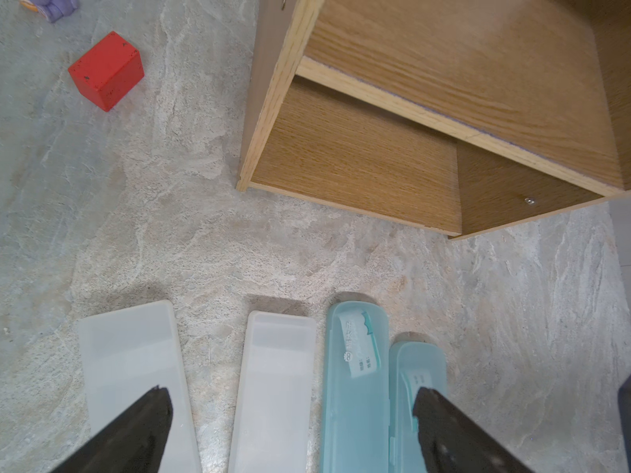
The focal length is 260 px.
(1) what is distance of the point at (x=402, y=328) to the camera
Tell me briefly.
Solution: About 337mm.
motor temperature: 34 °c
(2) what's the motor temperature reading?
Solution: the motor temperature reads 34 °c.
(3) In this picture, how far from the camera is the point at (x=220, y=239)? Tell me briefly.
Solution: 266mm or so.
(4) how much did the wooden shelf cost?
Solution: can't tell from the photo.
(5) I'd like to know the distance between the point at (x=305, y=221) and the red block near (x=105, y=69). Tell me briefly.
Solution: Close to 230mm.
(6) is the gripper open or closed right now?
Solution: it's open, with a wide gap between the two fingers.
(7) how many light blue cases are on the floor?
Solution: there are two light blue cases.
